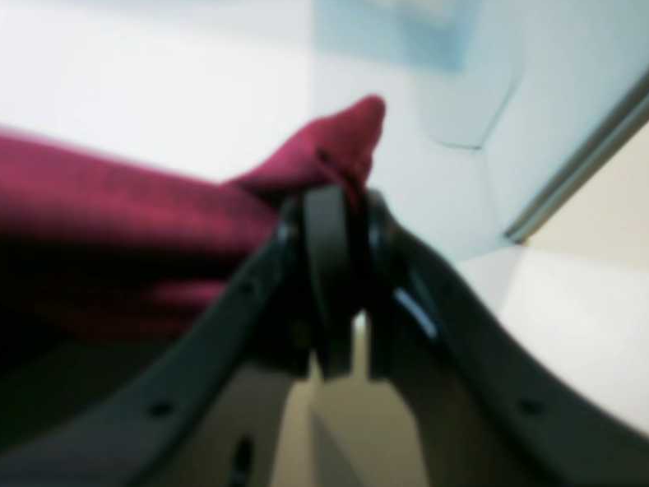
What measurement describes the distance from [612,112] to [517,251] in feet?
0.475

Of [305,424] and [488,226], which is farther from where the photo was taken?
[488,226]

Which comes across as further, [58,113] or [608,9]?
[58,113]

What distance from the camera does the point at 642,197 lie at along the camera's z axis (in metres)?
0.432

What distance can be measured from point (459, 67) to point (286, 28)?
0.625 ft

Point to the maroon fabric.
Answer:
(71, 205)

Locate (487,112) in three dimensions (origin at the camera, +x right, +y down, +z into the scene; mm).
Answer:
(154, -123, 418)

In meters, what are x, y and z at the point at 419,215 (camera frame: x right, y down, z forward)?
(0.082, -0.023, 0.380)

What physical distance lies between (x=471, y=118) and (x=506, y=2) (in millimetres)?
107

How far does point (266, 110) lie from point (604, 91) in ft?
0.899

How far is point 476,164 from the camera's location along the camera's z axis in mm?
421

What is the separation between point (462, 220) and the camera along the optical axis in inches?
15.12

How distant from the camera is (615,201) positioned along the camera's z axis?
0.423 meters

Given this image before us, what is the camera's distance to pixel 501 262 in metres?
0.365

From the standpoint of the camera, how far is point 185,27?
0.468 m

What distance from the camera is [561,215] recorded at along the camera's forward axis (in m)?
0.403

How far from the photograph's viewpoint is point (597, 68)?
0.269 meters

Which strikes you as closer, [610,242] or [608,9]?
[608,9]
